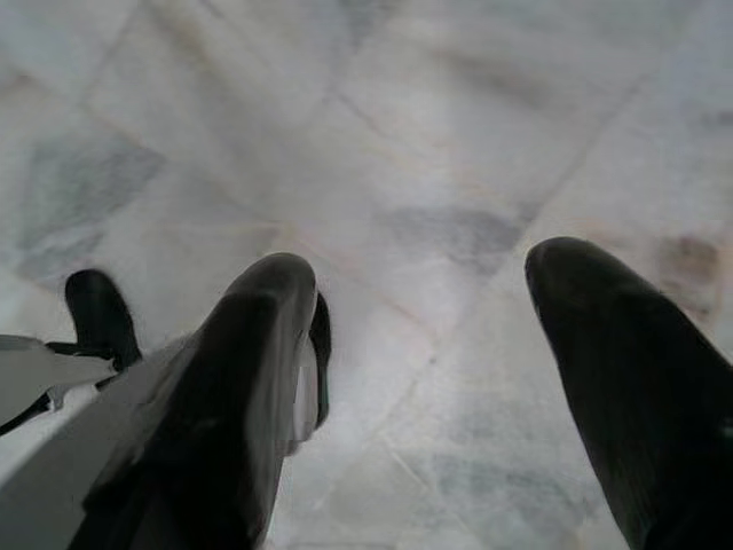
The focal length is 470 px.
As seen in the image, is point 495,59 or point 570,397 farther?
point 495,59

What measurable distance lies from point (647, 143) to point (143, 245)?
65.6 centimetres

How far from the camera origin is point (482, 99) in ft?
1.918

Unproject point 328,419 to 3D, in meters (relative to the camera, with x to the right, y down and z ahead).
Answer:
(-0.055, 0.205, 0.615)

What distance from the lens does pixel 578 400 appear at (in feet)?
0.265

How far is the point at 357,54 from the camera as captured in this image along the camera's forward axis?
0.583m

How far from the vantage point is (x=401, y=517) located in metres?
0.620

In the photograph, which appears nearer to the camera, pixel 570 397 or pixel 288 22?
pixel 570 397

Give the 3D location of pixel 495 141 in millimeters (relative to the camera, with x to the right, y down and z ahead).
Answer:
(159, -156, 588)

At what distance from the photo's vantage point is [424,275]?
60.2cm

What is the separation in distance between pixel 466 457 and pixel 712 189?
1.524 ft

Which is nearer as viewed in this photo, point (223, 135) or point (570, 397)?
point (570, 397)

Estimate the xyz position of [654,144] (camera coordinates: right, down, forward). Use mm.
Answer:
(358, -151, 585)

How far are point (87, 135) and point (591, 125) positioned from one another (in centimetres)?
64.0

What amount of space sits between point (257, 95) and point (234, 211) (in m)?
0.149

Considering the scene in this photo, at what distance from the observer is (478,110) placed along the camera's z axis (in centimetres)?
58.6

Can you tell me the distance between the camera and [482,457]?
612 mm

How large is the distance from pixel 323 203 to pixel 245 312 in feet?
1.743

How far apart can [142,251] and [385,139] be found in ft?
1.136

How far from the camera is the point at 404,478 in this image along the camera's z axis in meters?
0.616

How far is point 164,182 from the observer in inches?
23.52
